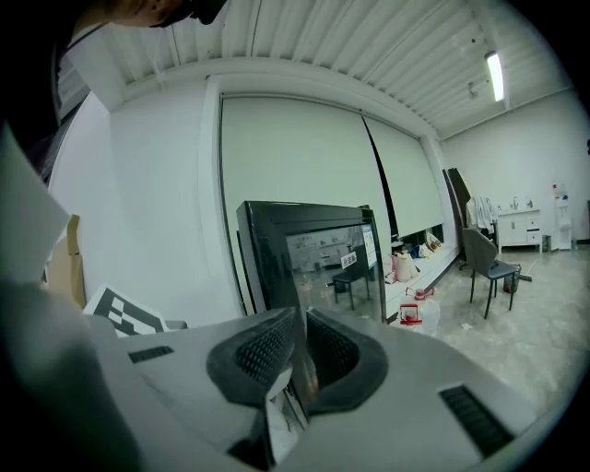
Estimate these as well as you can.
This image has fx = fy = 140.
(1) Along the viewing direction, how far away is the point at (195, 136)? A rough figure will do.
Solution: Approximately 28 in.
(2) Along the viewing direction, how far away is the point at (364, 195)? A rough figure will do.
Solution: Approximately 54 in.
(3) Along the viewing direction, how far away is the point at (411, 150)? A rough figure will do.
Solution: Approximately 71 in.
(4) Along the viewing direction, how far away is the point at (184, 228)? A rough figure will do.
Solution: Approximately 28 in.
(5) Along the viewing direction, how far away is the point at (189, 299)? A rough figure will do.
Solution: Approximately 27 in.
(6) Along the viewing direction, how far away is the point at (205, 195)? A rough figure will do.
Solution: Approximately 28 in.
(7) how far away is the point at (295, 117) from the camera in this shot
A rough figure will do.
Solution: Approximately 45 in.
